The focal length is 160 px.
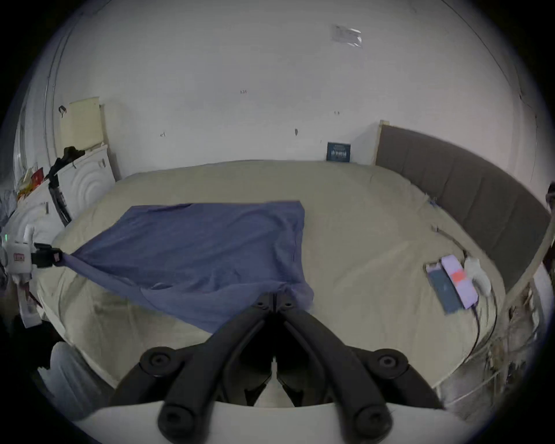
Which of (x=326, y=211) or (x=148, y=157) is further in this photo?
(x=148, y=157)

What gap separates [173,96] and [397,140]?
1.479m

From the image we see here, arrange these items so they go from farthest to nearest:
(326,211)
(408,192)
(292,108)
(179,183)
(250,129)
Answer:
(250,129), (292,108), (179,183), (408,192), (326,211)

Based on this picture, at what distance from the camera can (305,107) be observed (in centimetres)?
88.1

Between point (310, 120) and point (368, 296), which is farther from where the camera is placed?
point (310, 120)

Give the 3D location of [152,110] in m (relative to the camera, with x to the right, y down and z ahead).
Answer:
(-0.932, -0.829, 0.793)

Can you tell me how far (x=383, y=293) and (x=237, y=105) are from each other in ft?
3.825

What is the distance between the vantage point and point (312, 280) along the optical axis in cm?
29.3

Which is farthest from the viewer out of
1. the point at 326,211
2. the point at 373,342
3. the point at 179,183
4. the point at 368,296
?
the point at 179,183

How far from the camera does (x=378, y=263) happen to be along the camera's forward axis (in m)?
0.312

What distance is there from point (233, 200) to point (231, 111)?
0.744 metres

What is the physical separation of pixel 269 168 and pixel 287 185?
0.852 feet

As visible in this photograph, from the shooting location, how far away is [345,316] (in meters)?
0.232

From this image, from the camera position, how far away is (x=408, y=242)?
353 millimetres

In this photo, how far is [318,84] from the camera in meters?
0.784

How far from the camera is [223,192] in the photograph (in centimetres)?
59.1

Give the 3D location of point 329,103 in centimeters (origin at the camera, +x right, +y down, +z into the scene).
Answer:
(33.8, -77.4, 85.7)

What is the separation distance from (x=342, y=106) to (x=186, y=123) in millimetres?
1066

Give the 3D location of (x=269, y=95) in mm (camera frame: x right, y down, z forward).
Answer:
(-49, -798, 832)

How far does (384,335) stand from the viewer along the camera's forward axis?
0.628 ft

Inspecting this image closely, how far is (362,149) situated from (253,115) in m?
0.798

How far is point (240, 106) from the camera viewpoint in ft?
2.845

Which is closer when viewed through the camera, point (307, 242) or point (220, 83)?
point (307, 242)
